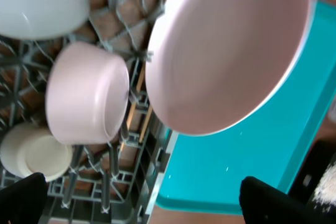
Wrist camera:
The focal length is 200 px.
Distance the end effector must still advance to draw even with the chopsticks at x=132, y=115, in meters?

0.199

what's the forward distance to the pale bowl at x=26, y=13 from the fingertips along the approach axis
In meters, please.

0.126

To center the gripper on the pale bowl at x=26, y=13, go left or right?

left

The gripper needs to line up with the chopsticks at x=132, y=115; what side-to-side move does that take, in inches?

left: 0.7

